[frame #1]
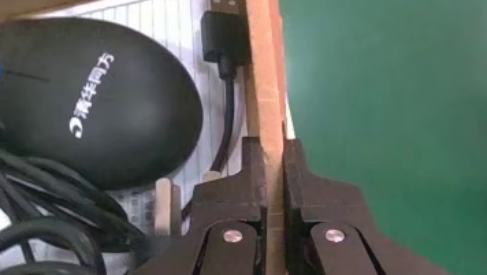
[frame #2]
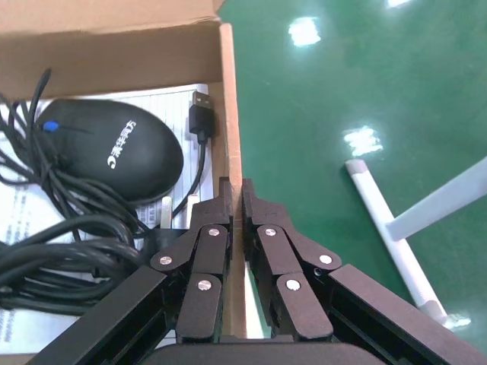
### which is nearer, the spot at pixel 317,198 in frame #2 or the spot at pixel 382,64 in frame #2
spot at pixel 317,198 in frame #2

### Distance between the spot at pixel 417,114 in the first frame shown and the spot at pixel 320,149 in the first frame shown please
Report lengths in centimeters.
21.1

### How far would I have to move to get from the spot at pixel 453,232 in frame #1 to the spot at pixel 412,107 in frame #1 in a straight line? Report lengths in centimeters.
25.7

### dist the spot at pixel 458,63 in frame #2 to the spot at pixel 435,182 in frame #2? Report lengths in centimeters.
62.8

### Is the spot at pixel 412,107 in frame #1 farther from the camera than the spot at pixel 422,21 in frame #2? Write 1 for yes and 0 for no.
0

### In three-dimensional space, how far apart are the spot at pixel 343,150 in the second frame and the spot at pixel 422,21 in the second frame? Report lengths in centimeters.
83.6

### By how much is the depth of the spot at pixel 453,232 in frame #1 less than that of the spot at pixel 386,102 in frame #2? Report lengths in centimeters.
20.8

